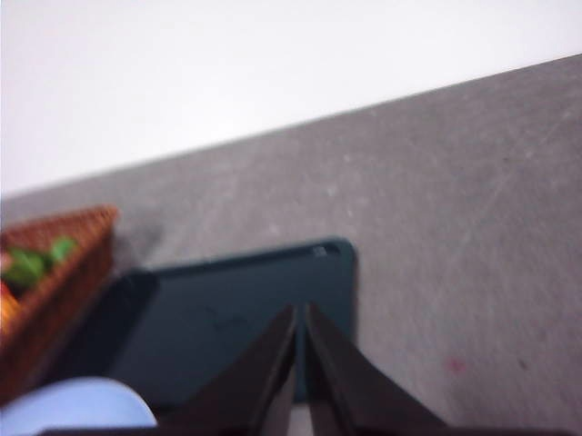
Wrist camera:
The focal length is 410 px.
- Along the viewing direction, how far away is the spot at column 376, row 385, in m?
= 0.076
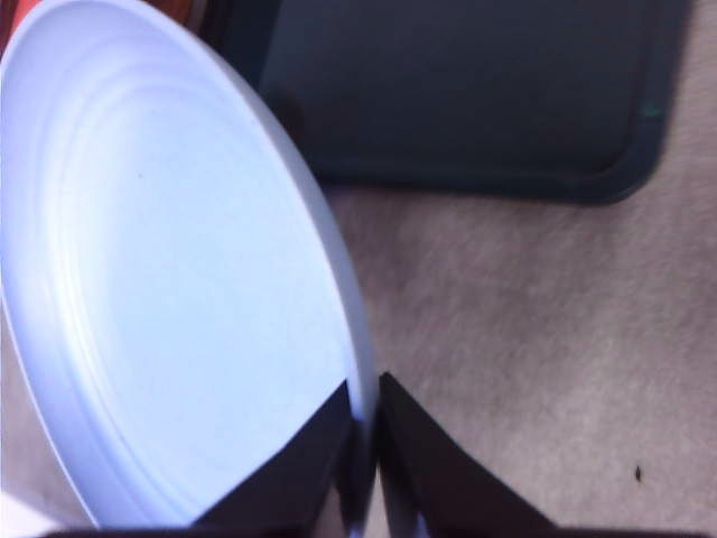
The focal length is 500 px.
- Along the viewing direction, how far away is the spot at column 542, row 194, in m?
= 0.220
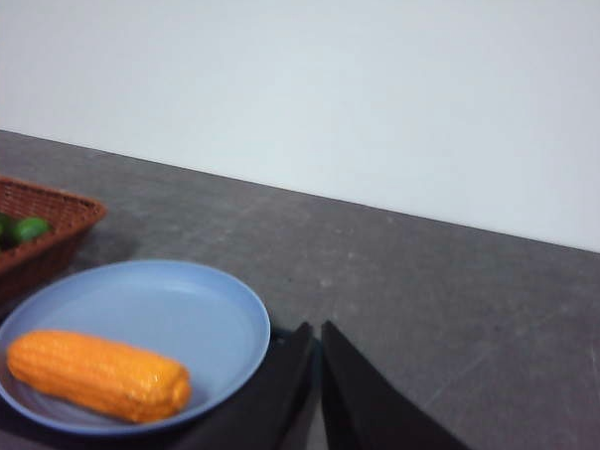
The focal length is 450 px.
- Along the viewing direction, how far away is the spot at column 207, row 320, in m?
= 0.403
